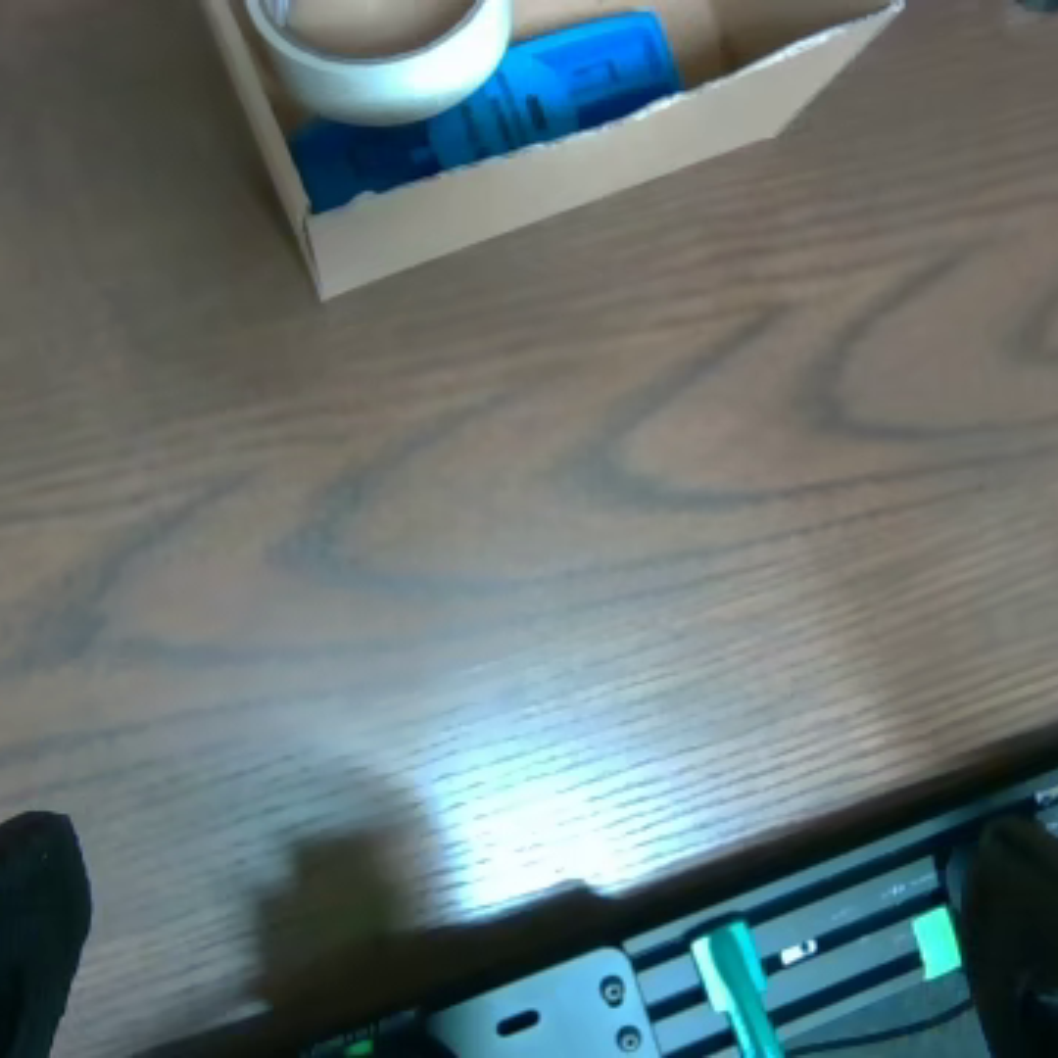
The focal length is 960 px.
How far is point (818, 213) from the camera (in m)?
0.381
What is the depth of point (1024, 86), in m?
0.393
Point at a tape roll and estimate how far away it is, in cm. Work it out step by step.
Pixel: (401, 89)
Edge pixels: (274, 63), (498, 63)
Span in the image = 498 - 274 = 224 px
Physical span ≈ 7.4 cm
Depth = focal length * physical span / span in the image = 960 * 7.4 / 224 = 31.7 cm
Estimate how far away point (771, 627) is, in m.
0.378
